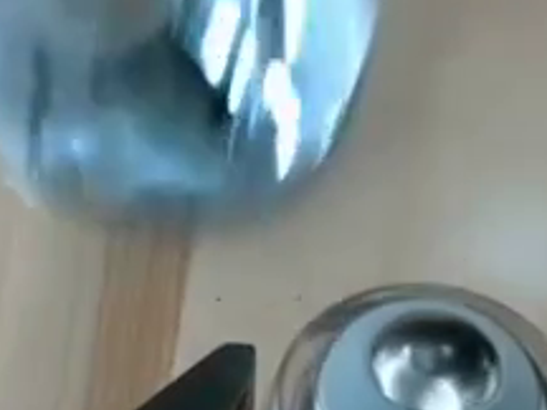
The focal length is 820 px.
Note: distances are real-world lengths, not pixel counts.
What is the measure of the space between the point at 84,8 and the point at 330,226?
0.081 metres

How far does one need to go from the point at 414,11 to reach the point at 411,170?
0.127 ft

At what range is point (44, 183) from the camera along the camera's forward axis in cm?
20.4

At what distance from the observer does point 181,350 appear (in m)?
0.200

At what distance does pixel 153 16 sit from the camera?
0.670 ft

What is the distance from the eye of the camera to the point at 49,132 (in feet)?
0.672

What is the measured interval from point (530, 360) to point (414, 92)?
0.436 ft

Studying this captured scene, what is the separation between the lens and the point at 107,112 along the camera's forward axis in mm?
204

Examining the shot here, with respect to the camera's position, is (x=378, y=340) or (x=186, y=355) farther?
(x=186, y=355)

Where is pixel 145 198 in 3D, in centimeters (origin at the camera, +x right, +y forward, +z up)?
(-3.1, 20.2, 0.1)

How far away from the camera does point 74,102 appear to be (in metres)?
0.205

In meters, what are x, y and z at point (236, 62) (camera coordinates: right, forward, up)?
(-0.009, 0.202, 0.035)

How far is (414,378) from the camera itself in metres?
0.072

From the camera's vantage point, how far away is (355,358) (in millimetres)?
74

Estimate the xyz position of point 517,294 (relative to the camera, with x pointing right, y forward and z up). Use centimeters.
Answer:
(5.9, 19.5, -2.2)

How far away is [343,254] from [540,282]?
4.8 centimetres

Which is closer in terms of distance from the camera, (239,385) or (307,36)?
(239,385)

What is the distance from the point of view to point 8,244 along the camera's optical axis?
0.670ft

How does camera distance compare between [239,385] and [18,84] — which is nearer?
[239,385]

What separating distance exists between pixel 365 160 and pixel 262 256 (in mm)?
34

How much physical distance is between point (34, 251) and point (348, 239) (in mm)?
77
